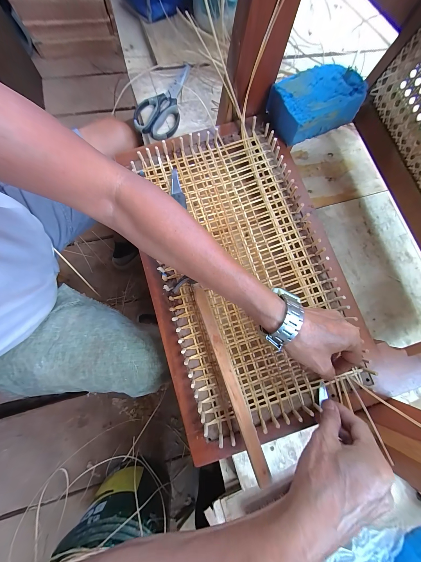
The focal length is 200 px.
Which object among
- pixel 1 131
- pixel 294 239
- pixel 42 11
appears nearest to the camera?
pixel 1 131

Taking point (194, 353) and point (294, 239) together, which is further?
point (294, 239)

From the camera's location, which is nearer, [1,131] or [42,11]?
[1,131]

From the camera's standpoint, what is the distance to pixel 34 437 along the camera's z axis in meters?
0.732

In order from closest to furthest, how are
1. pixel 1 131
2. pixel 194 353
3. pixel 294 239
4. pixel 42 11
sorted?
pixel 1 131 < pixel 194 353 < pixel 294 239 < pixel 42 11

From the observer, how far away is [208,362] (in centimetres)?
29.1

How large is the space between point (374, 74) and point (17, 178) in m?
0.575

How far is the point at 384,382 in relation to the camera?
0.942 feet

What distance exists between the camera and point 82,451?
2.427ft

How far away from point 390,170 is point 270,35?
30.4 centimetres

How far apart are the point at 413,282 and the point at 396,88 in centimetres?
35.4

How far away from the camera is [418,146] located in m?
0.331

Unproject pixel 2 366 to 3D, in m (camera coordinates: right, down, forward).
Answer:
(-0.344, 0.141, 0.331)

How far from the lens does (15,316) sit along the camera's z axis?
278 mm

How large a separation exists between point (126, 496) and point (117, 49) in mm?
1946

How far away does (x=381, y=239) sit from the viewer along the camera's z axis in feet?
1.404

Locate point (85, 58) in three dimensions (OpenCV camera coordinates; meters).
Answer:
(-0.656, -1.170, 1.057)

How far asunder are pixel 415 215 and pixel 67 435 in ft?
3.892

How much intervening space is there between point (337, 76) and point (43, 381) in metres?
0.692

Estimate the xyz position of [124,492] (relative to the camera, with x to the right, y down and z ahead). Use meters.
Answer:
(-0.245, 0.607, 0.575)

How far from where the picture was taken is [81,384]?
0.334m

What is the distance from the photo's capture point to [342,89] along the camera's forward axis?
325mm
